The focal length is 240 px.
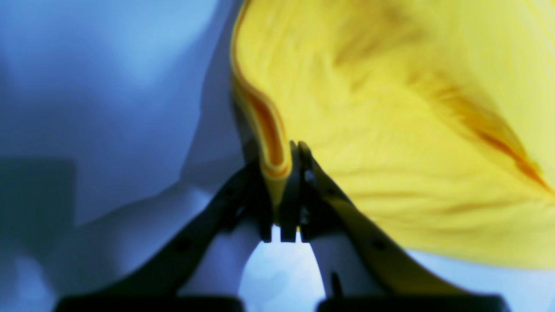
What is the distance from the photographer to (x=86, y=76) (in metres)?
0.10

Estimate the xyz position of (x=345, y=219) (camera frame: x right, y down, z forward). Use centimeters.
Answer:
(1.9, 1.8, 7.0)

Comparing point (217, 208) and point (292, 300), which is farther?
point (292, 300)

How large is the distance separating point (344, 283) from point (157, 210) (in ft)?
0.30

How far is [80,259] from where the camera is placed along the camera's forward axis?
0.339ft

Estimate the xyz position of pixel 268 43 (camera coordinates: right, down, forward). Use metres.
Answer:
(-0.007, -0.059, 0.121)

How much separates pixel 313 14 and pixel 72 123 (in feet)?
0.42

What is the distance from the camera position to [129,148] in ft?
0.35

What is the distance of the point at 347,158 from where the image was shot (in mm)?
139

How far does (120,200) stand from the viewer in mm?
108

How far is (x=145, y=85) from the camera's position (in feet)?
0.36

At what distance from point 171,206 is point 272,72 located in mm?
85

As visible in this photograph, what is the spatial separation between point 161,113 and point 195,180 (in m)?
0.04

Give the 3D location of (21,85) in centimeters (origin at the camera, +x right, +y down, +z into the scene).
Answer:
(-10.8, -3.0, 9.5)

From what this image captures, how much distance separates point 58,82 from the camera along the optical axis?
99mm

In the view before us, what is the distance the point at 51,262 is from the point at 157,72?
0.10 metres

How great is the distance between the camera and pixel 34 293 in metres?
0.10

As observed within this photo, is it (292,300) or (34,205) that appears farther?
(292,300)

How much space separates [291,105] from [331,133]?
28 millimetres

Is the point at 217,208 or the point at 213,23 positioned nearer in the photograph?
the point at 217,208

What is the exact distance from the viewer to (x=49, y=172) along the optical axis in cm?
9.9
